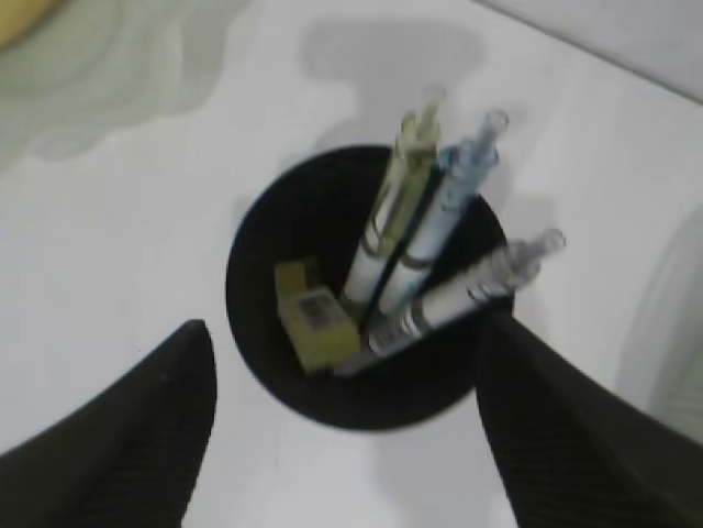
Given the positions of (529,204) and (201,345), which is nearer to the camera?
(201,345)

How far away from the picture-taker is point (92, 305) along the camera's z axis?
25.1cm

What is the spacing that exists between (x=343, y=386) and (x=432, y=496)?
3.78 inches

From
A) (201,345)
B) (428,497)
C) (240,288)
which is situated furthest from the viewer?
(428,497)

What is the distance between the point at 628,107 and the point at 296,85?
16.1 centimetres

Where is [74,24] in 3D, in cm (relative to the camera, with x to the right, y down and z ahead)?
(-13.8, -10.7, 26.7)

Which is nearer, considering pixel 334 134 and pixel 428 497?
pixel 428 497

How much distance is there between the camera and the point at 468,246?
179 millimetres

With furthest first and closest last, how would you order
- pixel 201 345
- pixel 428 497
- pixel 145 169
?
pixel 145 169, pixel 428 497, pixel 201 345

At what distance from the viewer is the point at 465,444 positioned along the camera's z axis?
0.24 meters

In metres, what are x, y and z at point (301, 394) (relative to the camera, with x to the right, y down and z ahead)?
(-0.016, 0.045, 0.160)

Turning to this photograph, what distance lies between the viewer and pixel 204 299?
0.25 metres

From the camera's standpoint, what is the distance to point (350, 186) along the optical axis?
0.20 metres

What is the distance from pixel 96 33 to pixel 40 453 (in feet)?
0.82

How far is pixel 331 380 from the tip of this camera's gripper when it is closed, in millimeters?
58

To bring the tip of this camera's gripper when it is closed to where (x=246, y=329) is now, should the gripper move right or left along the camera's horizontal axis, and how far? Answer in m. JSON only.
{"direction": "left", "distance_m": 0.031}

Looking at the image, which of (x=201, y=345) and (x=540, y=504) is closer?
(x=540, y=504)

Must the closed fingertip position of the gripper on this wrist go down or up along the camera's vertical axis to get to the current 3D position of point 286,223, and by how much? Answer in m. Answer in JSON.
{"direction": "up", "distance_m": 0.032}

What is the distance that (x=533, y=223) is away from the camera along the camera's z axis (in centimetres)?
25.1

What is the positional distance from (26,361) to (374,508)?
0.560 feet

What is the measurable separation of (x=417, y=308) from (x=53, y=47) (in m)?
0.23

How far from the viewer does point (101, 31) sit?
267 millimetres

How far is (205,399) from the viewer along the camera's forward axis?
11.3 cm

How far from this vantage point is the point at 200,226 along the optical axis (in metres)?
0.25

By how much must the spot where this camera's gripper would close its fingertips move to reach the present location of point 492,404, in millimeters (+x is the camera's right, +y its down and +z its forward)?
(30, 8, -10)

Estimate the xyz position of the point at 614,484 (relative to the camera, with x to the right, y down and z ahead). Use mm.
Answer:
(31, 29, 65)

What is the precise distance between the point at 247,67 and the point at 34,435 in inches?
7.75
